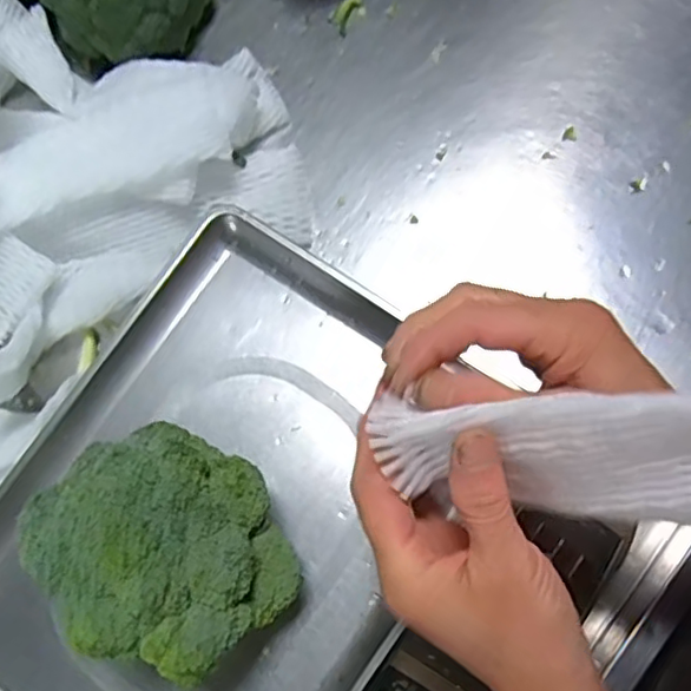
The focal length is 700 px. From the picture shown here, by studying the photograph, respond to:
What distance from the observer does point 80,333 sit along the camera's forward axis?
0.564 m

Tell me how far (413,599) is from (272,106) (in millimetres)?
459

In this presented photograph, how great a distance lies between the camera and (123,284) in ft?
1.851

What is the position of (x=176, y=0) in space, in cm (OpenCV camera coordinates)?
(-13.2, -26.2, 60.9)

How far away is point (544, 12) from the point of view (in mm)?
614

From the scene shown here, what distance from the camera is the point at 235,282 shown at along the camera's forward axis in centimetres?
45.6

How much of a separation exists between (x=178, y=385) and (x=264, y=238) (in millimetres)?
105

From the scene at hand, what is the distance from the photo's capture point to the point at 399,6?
0.642 metres

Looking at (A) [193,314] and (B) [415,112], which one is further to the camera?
(B) [415,112]

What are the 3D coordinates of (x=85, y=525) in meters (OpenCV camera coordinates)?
(-0.114, 0.080, 0.302)

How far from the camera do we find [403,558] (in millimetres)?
268

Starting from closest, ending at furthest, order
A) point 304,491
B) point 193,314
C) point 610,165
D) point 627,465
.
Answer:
point 627,465 → point 304,491 → point 193,314 → point 610,165

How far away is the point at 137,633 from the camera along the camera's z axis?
0.306 m

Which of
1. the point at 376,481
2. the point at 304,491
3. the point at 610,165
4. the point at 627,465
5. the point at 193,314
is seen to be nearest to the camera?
the point at 627,465

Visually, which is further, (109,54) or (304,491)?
(109,54)

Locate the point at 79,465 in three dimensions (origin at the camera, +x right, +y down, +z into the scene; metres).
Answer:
(-0.131, 0.060, 0.344)

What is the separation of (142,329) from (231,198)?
17.0 centimetres

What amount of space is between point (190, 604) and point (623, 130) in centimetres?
48.5

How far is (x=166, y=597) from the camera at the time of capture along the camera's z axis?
0.996ft

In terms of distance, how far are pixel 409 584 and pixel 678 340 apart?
352 mm

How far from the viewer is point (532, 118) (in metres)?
0.588

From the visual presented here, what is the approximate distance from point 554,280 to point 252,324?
9.35 inches

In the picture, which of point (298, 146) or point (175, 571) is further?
point (298, 146)
